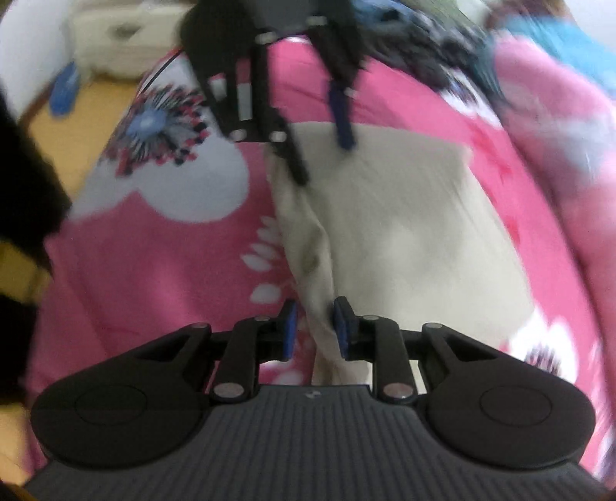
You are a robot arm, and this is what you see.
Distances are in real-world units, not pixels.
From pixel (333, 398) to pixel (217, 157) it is 26.4 cm.
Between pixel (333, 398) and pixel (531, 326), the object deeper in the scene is pixel (531, 326).
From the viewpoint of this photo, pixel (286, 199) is 20.7 cm away.
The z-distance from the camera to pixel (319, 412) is 5.2 cm.
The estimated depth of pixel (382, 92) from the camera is 38.8 cm.
